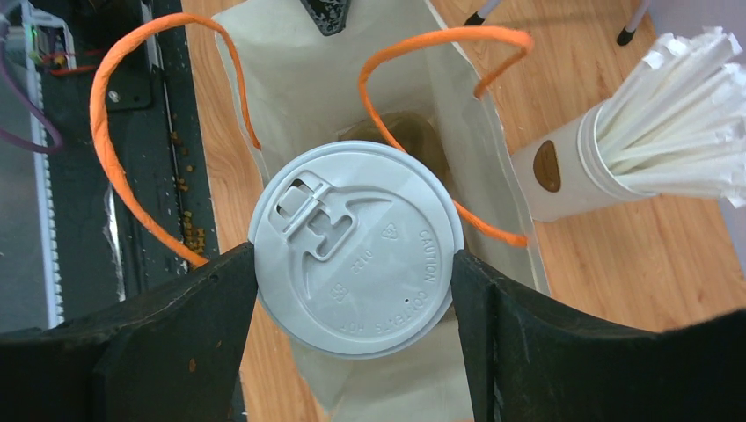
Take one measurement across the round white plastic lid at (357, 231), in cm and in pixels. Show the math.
True size ≈ 8.1 cm
Edge pixels: (330, 353), (377, 144)
Apparent size = √((377 - 330)² + (353 - 144)²) = 214 px
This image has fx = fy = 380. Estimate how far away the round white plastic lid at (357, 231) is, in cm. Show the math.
Depth = focal length · true size / apparent size = 380 · 8.1 / 214 = 14.4 cm
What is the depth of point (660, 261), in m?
0.523
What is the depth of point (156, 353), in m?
0.078
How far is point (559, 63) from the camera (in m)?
0.554
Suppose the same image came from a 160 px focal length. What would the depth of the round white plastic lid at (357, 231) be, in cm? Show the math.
Depth = focal length · true size / apparent size = 160 · 8.1 / 214 = 6.1 cm
